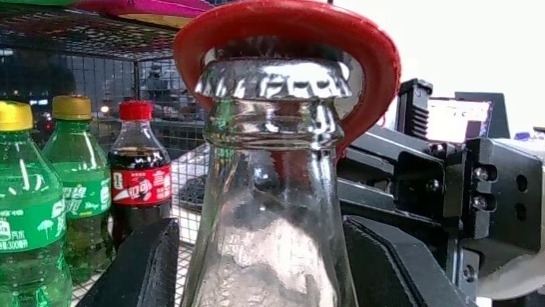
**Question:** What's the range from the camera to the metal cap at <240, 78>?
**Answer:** 7.4 cm.

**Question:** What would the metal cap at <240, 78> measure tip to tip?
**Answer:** 2.9 cm.

